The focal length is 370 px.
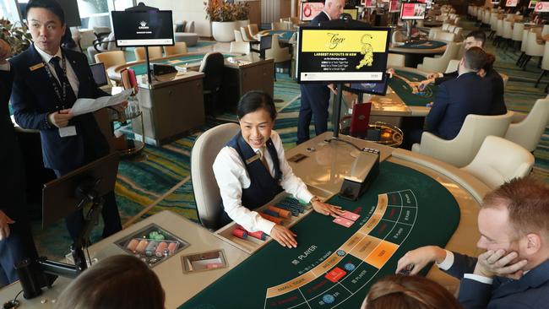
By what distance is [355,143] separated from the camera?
2211 mm

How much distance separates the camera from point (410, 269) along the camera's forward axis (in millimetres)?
1171

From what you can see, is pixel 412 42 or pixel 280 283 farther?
pixel 412 42

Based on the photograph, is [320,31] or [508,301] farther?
[320,31]

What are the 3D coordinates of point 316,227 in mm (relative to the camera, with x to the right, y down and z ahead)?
(160, 280, 1423)

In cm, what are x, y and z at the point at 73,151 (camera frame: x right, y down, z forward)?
(-109, -2, 201)

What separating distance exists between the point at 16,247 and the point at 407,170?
197 centimetres

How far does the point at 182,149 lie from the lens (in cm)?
416

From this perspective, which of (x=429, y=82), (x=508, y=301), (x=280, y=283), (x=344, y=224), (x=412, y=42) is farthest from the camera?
(x=412, y=42)

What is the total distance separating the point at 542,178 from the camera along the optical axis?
11.5 ft

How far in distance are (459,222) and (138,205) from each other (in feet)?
7.94

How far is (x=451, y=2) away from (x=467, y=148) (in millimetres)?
24095

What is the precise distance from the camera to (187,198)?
123 inches

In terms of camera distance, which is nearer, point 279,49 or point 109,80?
point 109,80

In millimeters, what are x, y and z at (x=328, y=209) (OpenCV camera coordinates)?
(222, 226, 1514)

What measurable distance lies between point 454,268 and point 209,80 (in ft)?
13.4

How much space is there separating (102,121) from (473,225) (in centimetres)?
306

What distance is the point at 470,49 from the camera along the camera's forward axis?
284 centimetres

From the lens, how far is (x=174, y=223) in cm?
145

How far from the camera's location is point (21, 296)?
1.05 metres

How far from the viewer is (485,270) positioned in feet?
3.50

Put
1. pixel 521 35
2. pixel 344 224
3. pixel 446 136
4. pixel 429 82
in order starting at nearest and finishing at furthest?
1. pixel 344 224
2. pixel 446 136
3. pixel 429 82
4. pixel 521 35

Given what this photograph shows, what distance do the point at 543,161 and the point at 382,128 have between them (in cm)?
223
